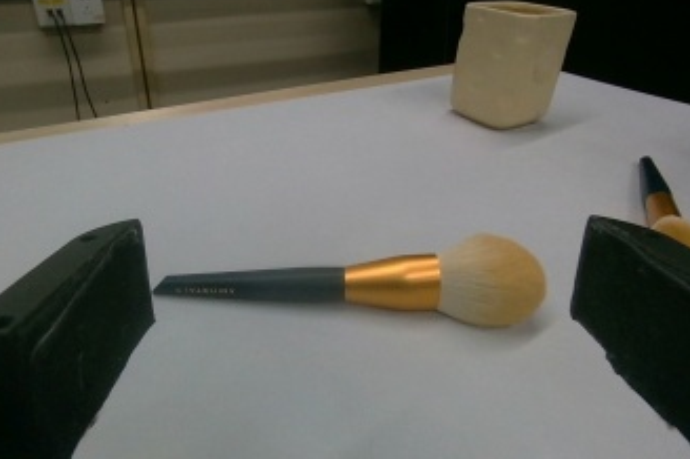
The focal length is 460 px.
- Which direction should a lid resting on the cup be shifted in the image to cover the gold ferrule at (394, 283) instead, right or left? Return JSON.
- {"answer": "left"}
- If the gold ferrule and the cup were lined up directly in front of the lens without changing how far each is from it, which would stay fully visible, the cup or the gold ferrule? Return JSON.
- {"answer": "the gold ferrule"}
- If a finger tracing straight across the picture must touch the cup before the gold ferrule, does it start from the right or left? Return JSON.
- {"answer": "right"}
- In pixel coordinates where y counts downward from the top row, which of the gold ferrule or the cup has the smaller y value? Return JSON.
- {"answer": "the cup"}
- Would a sleeve tailored to the gold ferrule be too loose on the cup? Return JSON.
- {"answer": "no"}
- Would it be wrong to call the cup the larger one compared with the gold ferrule? Return JSON.
- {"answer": "no"}
